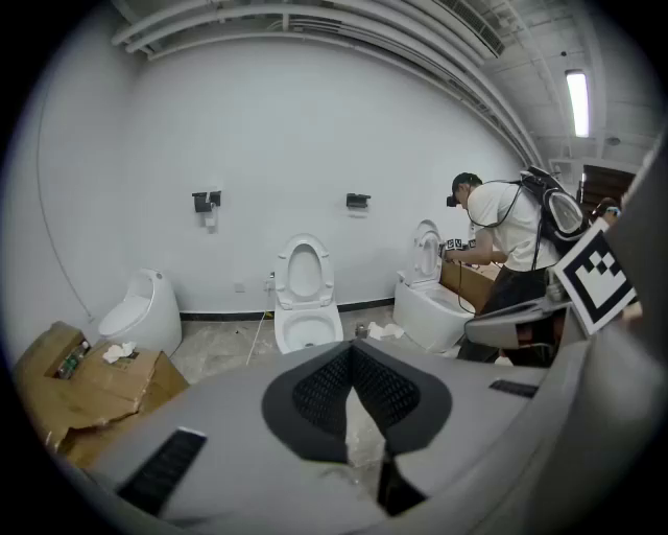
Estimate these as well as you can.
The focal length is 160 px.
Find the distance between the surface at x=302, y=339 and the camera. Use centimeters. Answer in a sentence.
The surface at x=302, y=339 is at a depth of 93cm.

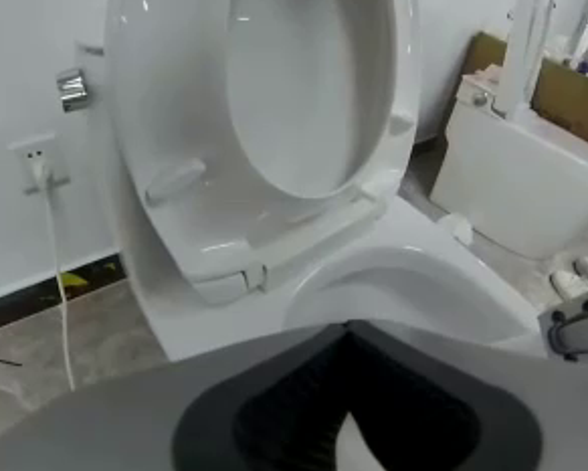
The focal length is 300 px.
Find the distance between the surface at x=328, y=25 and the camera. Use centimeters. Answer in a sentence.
The surface at x=328, y=25 is at a depth of 28cm.

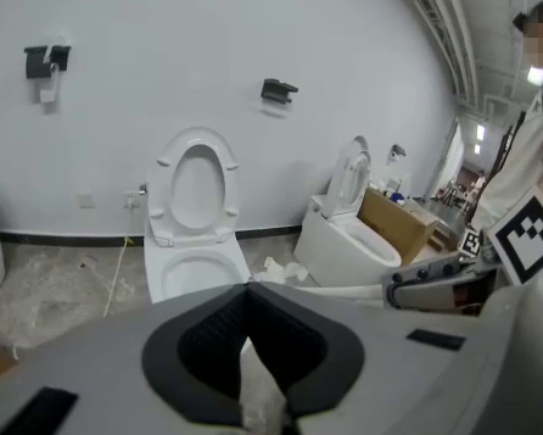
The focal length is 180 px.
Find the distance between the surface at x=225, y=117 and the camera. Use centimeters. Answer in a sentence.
The surface at x=225, y=117 is at a depth of 82cm.

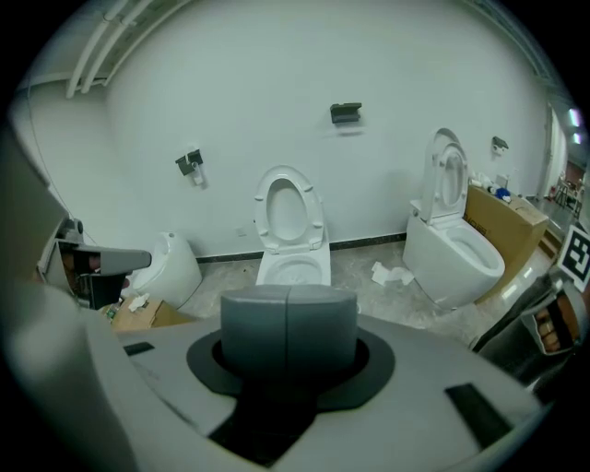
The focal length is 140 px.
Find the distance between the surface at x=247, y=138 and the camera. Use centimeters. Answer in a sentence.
The surface at x=247, y=138 is at a depth of 78cm.

